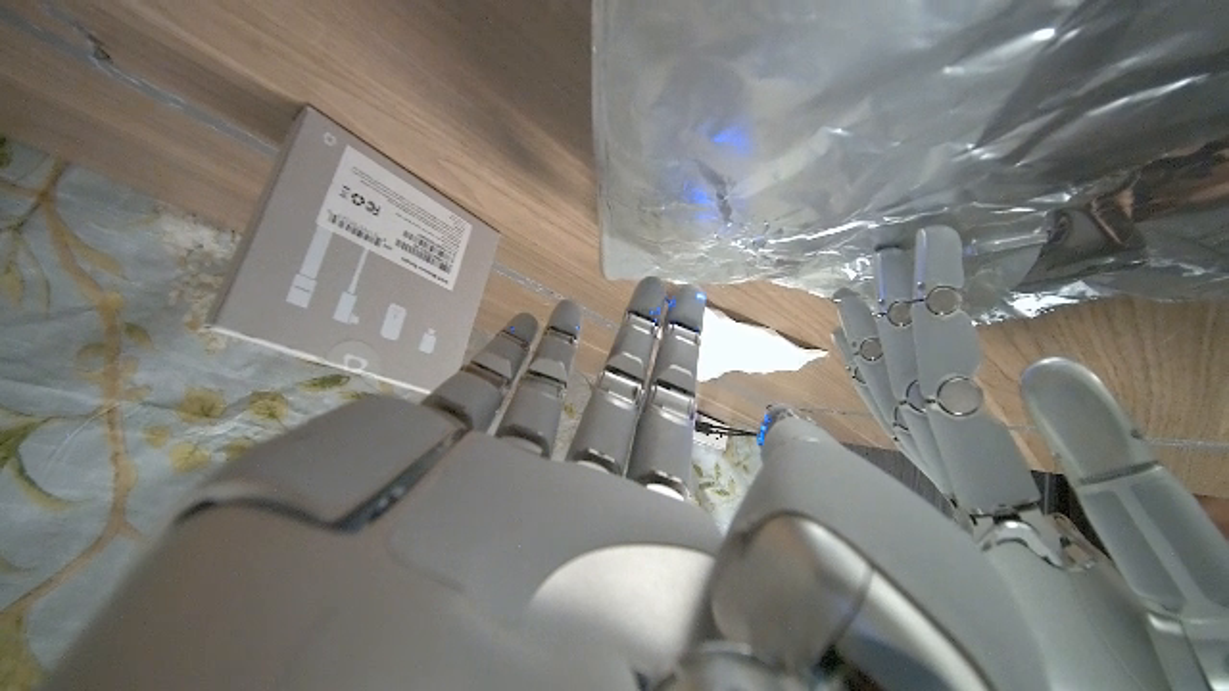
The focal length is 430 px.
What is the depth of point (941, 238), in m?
0.152
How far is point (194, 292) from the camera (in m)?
0.405
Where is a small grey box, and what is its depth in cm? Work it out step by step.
Pixel: (356, 238)
Edge pixels: (328, 362), (402, 168)
Span in the image = √((402 − 328)² + (362 − 168)²) = 208 px
Real span ≈ 9.9 cm
Distance from the camera = focal length × real span / span in the image = 430 × 9.9 / 208 = 20.5 cm
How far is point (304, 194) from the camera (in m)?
0.195
